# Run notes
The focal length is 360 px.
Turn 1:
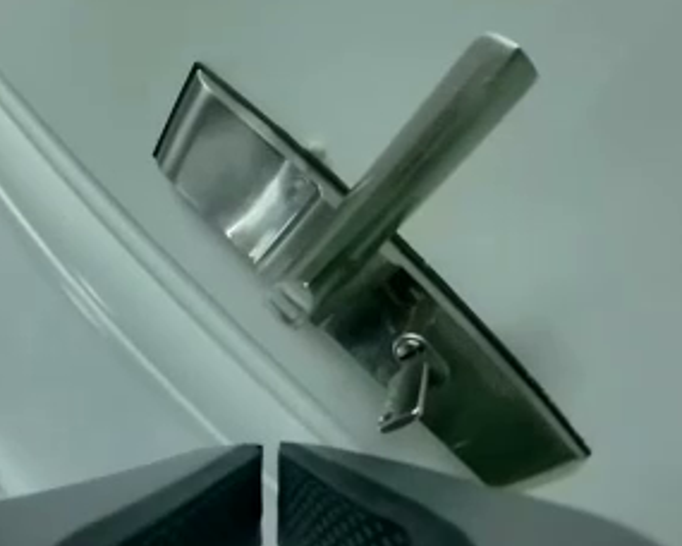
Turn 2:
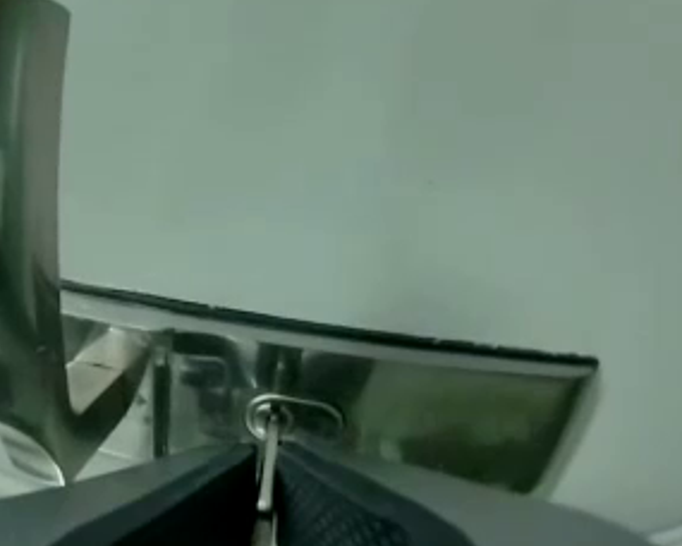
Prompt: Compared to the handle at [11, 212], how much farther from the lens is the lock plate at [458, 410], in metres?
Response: 0.079 m

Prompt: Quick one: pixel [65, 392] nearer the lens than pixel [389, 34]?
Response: Yes

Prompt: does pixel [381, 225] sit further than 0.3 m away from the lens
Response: No

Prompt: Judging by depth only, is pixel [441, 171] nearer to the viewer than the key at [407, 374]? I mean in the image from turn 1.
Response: Yes

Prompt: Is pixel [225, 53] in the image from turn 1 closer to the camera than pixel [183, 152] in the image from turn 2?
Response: No

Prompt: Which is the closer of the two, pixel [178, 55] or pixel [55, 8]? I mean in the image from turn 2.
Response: Pixel [55, 8]

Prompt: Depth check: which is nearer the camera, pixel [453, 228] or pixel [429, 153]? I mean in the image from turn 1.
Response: Pixel [429, 153]

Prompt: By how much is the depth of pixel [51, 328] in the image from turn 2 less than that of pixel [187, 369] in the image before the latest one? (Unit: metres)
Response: 0.194 m

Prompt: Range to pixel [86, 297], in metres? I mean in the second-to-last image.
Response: 0.262 m

